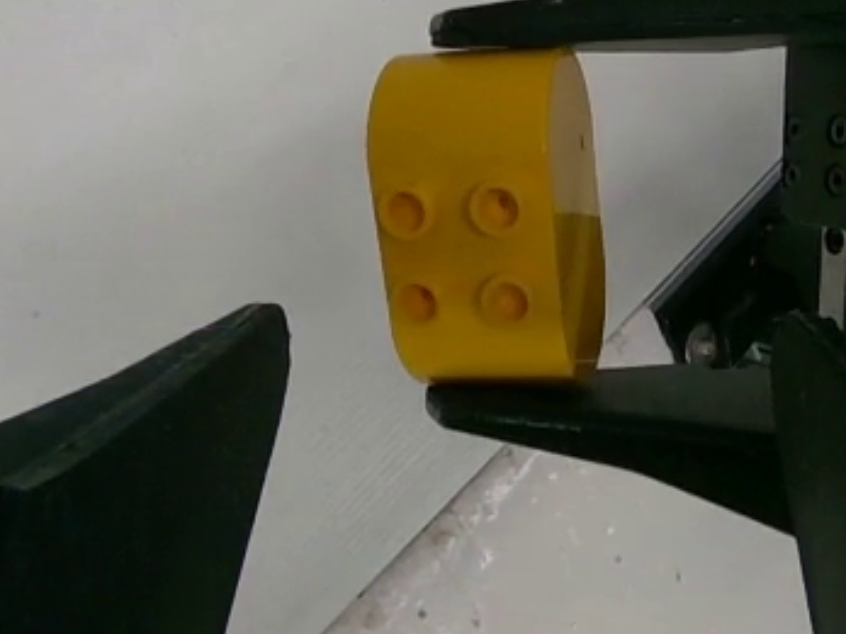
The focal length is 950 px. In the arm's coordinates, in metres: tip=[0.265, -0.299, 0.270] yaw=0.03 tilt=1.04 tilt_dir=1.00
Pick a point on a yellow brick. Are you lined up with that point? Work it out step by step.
Yellow brick: at (477, 137)
Going straight down, the gripper lands at: (497, 321)
Offset right in the picture ≈ -0.002 m
Offset up in the picture ≈ 0.029 m
Picture right, in the arm's axes = (cos(yaw), sin(yaw)) = (cos(0.03), sin(0.03)) = (1.000, 0.030)
Picture up, in the arm's axes = (-sin(yaw), cos(yaw)) = (-0.030, 1.000)
Move = offset right × picture right + offset up × picture up = -0.002 × (1.000, 0.030) + 0.029 × (-0.030, 1.000) = (-0.003, 0.029) m
Target = tip + move = (0.265, -0.299) + (-0.003, 0.029) = (0.262, -0.270) m
Distance to move = √((-0.003)² + 0.029²) = 0.029 m
Lined up (within 0.02 m)? 0.029 ≥ 0.02, so no
